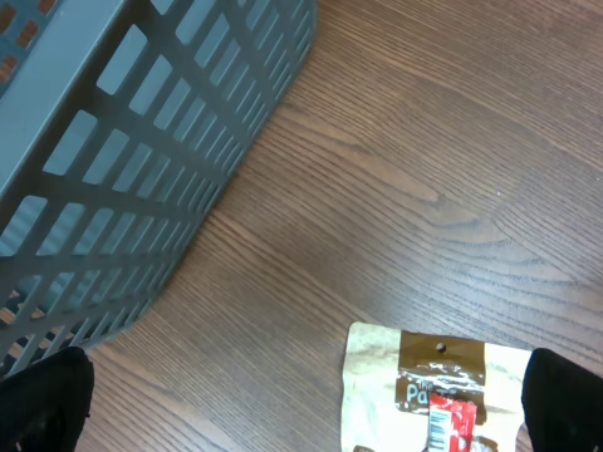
> Looking down from my wrist, is the beige pouch off to my left?
No
> What distance along the pointing axis separates the jaws from the beige pouch?
~0.185 meters
> Relative to where the hand is now, is the grey plastic lattice basket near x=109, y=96 left or right?
Left
> Still short of the grey plastic lattice basket after the jaws advance 0.05 meters straight ahead?
Yes
> In image space from the wrist cam, does the gripper go up or down toward the grey plastic lattice basket?
Up
